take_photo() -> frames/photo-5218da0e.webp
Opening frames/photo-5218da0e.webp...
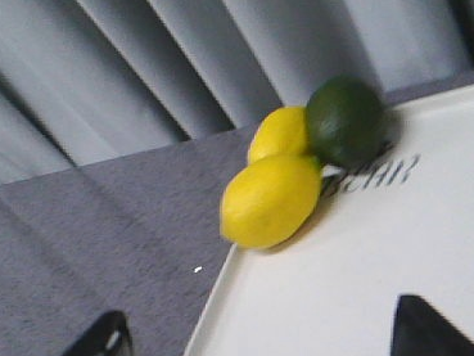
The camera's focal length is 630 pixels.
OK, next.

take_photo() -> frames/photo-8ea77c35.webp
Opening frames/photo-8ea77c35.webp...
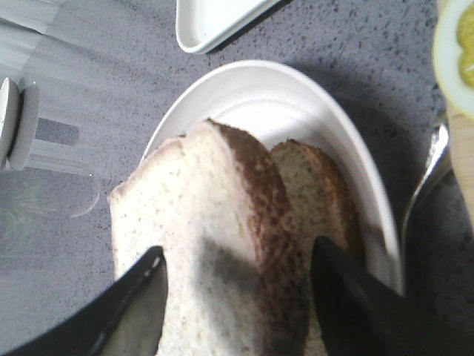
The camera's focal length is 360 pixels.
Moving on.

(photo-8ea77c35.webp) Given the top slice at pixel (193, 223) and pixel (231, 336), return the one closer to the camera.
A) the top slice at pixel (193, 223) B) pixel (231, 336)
B
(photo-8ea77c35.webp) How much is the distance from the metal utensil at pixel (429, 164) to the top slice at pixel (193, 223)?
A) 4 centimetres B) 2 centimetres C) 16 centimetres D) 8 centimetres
D
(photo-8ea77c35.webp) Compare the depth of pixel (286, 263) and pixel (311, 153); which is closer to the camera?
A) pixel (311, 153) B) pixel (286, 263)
B
